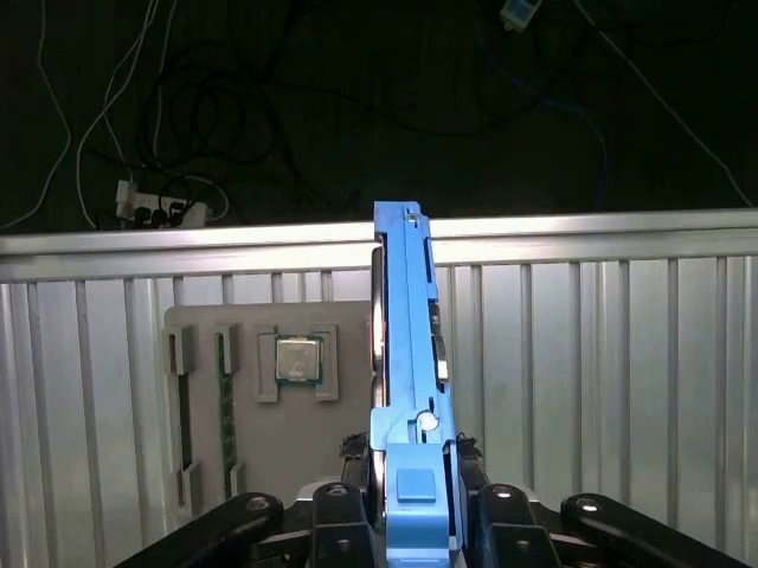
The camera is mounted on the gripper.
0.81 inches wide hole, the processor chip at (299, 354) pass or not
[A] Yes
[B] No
[B] No
